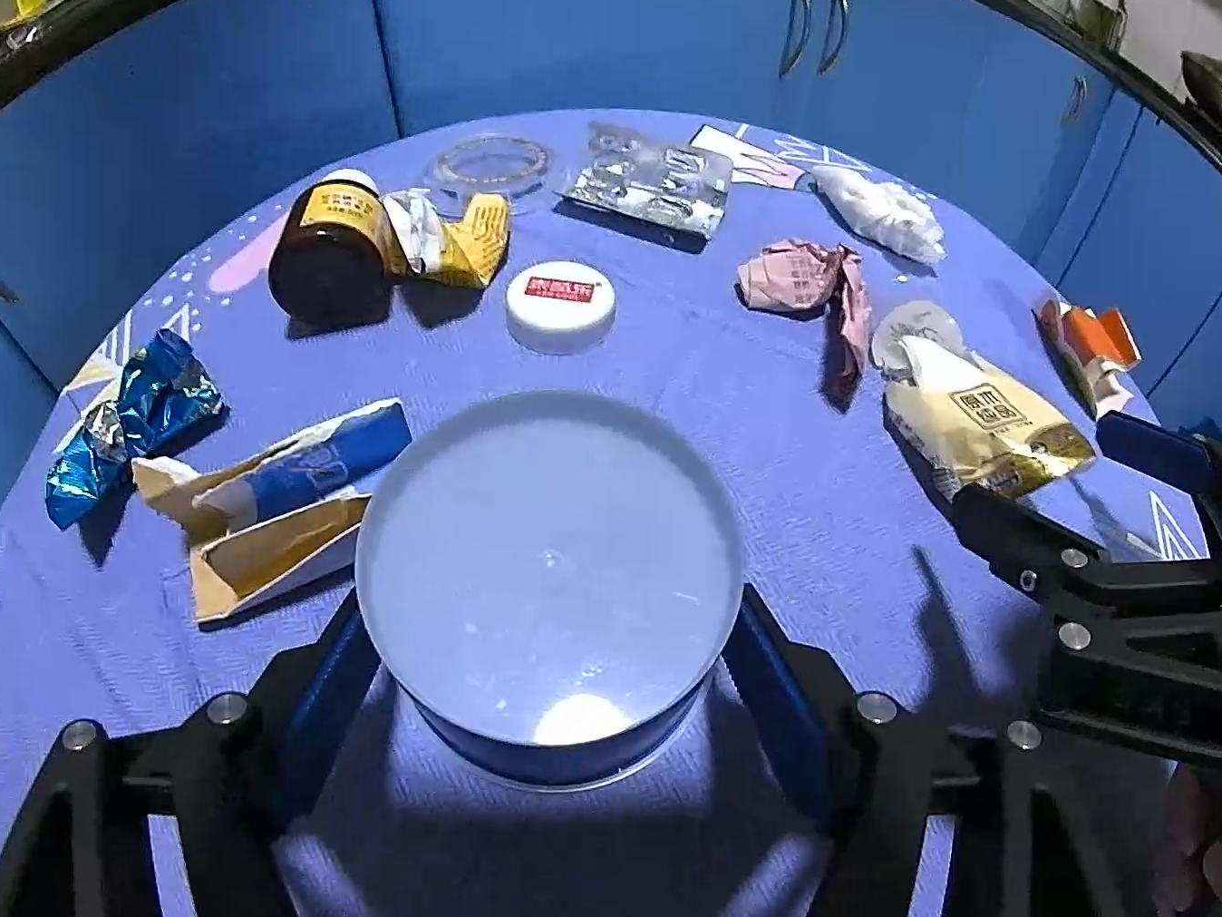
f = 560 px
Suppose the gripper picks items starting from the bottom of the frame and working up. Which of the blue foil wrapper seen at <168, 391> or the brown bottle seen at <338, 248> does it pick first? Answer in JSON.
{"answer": "the blue foil wrapper"}
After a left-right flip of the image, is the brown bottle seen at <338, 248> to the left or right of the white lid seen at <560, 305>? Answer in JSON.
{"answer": "right"}
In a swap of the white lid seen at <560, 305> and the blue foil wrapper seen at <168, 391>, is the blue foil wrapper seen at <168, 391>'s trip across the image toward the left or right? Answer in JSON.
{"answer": "right"}
